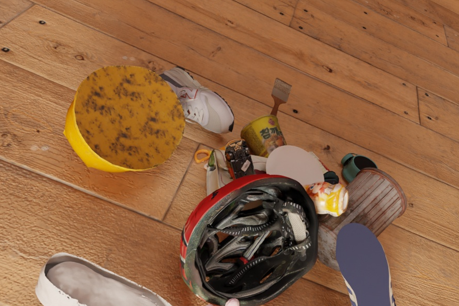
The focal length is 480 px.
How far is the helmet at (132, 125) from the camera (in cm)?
92.8
